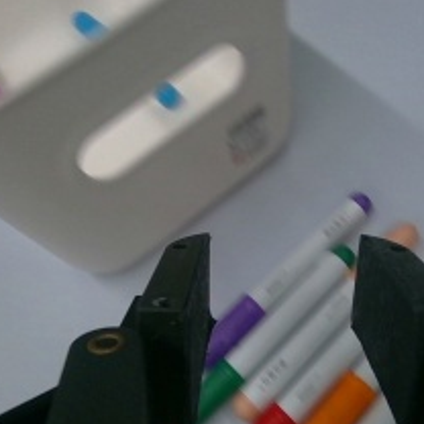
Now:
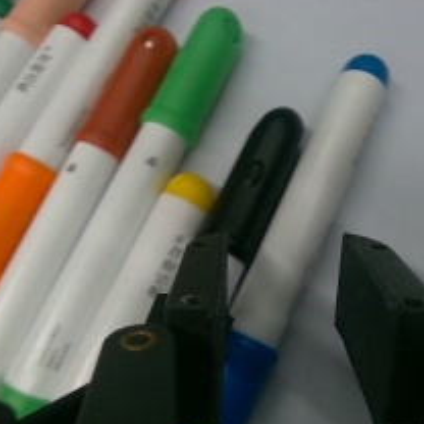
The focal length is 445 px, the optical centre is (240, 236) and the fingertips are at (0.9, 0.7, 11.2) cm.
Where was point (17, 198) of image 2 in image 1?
[349, 405]
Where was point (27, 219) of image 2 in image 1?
[352, 421]
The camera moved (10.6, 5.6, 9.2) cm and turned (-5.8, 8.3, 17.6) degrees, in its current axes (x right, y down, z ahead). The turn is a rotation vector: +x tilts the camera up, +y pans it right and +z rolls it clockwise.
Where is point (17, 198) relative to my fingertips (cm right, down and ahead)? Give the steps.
In image 1: (349, 405)
Lens distortion: small
Corrected for the turn = (349, 405) rotated by (5.8, -8.3, -17.6) degrees = (318, 323)
Parallax in x = 318 − 17 = 301 px
Pixels from centre = 318 − 240 = 78 px
Depth = (focal length × move right − pixels from centre × move ahead) ÷ parallax = (445 × 10.6 − 78 × 9.2) ÷ 301 = (4717 − 717.6) ÷ 301 = 3999.4 ÷ 301 = 13.3 cm
Right of the camera = (x − centre x) × depth ÷ focal length = (17 − 240) × 13.3 ÷ 445 = -6.7 cm
Down from the camera = (y − centre y) × depth ÷ focal length = (198 − 236) × 13.3 ÷ 445 = -1.1 cm
From the fingertips = (right, down, depth) − fingertips = (-6.7, -1.1, 13.3) − (0.9, 0.7, 11.2) = (-7.6, -1.8, 2.1) cm
Between the fingers? no
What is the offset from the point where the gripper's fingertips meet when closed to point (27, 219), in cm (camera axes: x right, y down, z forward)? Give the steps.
In image 1: (352, 421)
Lens distortion: small
Corrected for the turn = (352, 421) rotated by (5.8, -8.3, -17.6) degrees = (324, 336)
Parallax in x = 324 − 27 = 297 px
Pixels from centre = 324 − 240 = 84 px
Depth = (focal length × move right − pixels from centre × move ahead) ÷ parallax = (445 × 10.6 − 84 × 9.2) ÷ 297 = (4717 − 772.8) ÷ 297 = 3944.2 ÷ 297 = 13.3 cm
Right of the camera = (x − centre x) × depth ÷ focal length = (27 − 240) × 13.3 ÷ 445 = -6.4 cm
Down from the camera = (y − centre y) × depth ÷ focal length = (219 − 236) × 13.3 ÷ 445 = -0.5 cm
From the fingertips = (right, down, depth) − fingertips = (-6.4, -0.5, 13.3) − (0.9, 0.7, 11.2) = (-7.3, -1.2, 2.1) cm
Between the fingers? no
